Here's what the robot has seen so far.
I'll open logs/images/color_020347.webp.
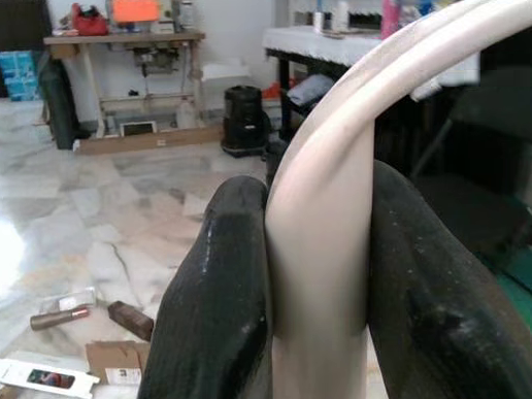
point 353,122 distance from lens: 6 centimeters
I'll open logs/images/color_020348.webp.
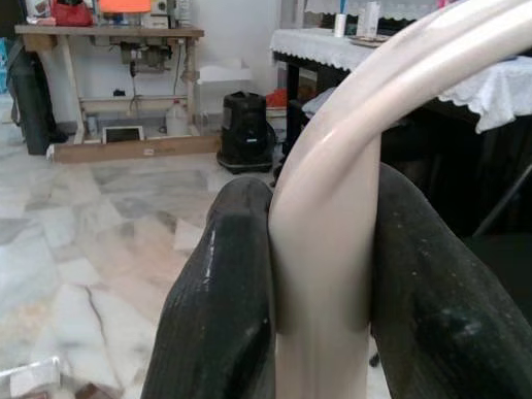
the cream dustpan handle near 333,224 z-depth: 7 centimeters
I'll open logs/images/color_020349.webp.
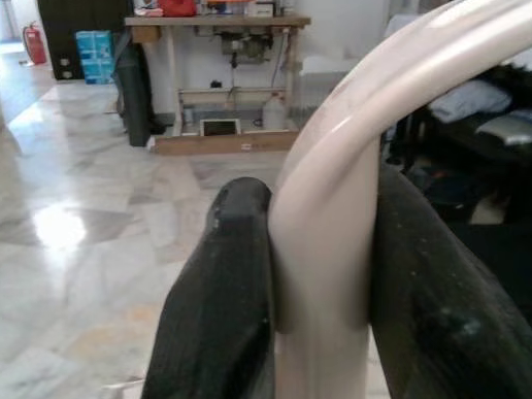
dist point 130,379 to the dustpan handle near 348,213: 107 centimeters
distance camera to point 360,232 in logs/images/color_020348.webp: 7 centimeters
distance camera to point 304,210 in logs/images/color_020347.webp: 7 centimeters
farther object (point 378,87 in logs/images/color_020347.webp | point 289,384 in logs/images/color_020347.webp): Point 289,384 in logs/images/color_020347.webp
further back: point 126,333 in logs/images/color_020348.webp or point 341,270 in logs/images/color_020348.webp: Point 126,333 in logs/images/color_020348.webp
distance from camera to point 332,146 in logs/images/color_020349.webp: 6 centimeters
